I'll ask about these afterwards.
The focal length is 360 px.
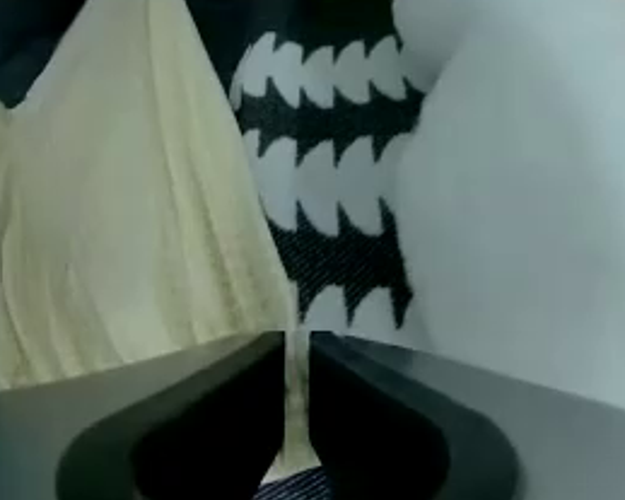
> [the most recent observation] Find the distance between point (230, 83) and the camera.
7.7 inches, roughly.
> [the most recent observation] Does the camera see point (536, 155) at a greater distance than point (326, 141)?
No.
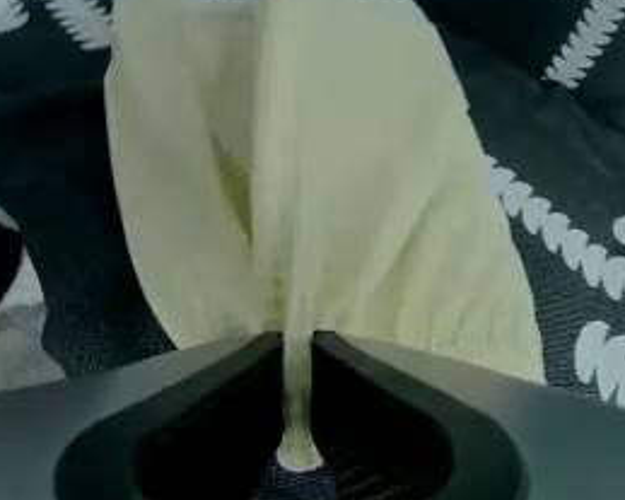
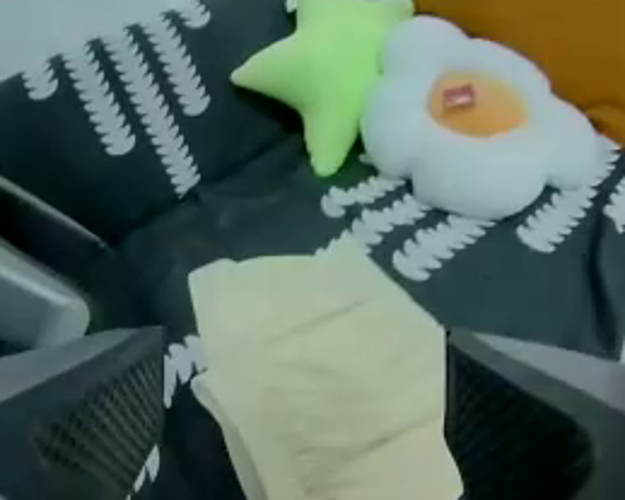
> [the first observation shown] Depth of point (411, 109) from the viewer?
Point (411, 109) sits about 6.1 inches away.
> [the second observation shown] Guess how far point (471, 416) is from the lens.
Maybe 2.7 inches.
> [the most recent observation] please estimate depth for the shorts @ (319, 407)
I'd say 11.3 inches.
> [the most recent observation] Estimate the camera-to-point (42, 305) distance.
The camera is 5.0 inches from point (42, 305).
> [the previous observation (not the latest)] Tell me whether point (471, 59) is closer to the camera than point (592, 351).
No.
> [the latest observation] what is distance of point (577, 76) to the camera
That's 16.0 inches.
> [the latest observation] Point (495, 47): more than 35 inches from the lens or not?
No.
